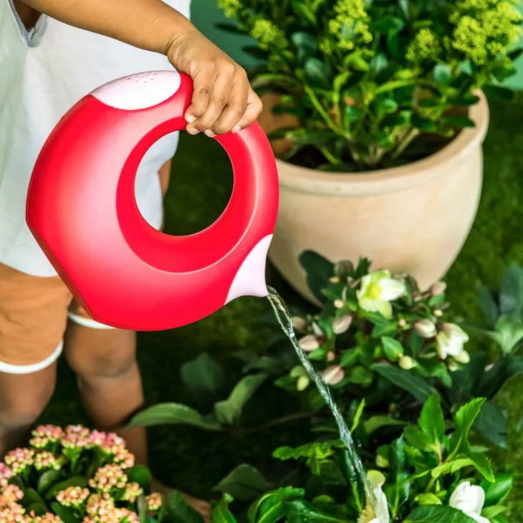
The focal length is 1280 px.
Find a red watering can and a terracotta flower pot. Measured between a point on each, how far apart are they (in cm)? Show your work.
Red watering can: pixel (116, 223), depth ≈ 129.1 cm
Terracotta flower pot: pixel (383, 211), depth ≈ 186.7 cm
Difference in the image plane ≈ 32.7 cm
Depth difference = 186.7 - 129.1 = 57.6 cm
Total distance = sqrt(difference in the image plane^2 + depth difference^2) = sqrt(32.7^2 + 57.6^2) = 66.2 cm
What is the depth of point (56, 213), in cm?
127.6
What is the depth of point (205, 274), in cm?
133.7
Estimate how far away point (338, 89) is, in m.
1.793
